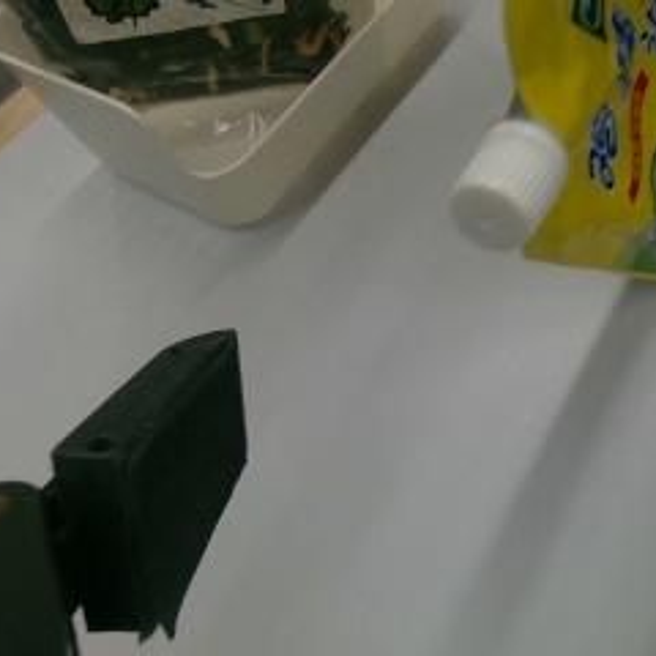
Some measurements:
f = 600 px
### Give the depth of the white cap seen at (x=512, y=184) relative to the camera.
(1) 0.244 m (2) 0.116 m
2

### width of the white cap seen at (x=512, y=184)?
0.018 m

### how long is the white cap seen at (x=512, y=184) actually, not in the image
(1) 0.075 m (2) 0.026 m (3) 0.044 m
2

